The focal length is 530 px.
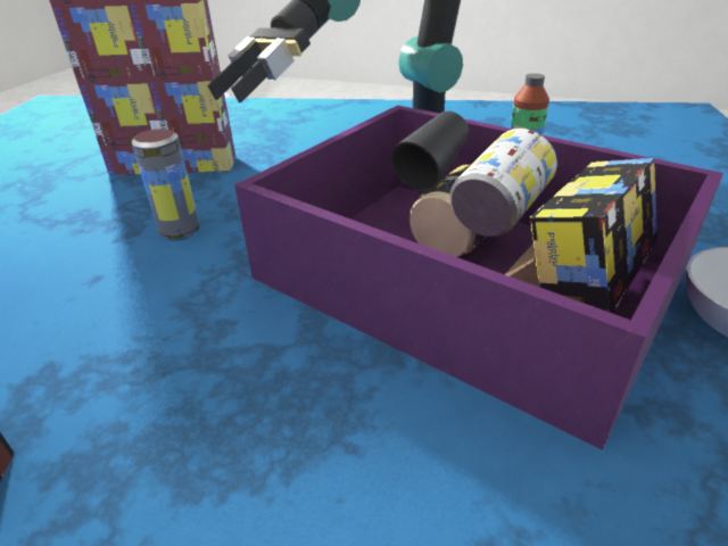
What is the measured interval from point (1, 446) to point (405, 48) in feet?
2.488

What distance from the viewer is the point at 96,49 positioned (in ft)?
2.458

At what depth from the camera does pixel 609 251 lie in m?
0.437

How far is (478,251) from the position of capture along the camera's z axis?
642 millimetres

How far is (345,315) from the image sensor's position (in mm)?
539

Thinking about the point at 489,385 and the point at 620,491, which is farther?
the point at 489,385

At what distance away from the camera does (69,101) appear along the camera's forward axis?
46.86 inches

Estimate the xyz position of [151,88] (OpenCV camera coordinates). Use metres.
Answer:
(-0.315, -0.274, 0.782)

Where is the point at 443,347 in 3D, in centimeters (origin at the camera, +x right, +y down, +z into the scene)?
(7.1, 6.7, 47.1)

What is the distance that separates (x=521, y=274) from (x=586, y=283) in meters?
0.067

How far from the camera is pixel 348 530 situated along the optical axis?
1.209 feet

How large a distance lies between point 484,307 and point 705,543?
0.214 meters

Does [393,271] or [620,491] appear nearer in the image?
[620,491]

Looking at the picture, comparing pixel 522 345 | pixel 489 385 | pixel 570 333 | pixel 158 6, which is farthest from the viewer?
pixel 158 6

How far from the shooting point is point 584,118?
3.299 ft

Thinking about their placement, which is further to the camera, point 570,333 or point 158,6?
point 158,6

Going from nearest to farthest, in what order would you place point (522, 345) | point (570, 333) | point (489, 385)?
point (570, 333) → point (522, 345) → point (489, 385)

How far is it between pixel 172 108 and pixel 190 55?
0.088 metres

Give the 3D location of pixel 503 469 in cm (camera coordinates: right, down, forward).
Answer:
(10.7, 15.0, 40.4)

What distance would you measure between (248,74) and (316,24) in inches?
6.07

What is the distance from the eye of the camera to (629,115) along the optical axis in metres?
1.013

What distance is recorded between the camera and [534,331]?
0.399 metres

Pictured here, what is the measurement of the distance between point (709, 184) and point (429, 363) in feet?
1.067
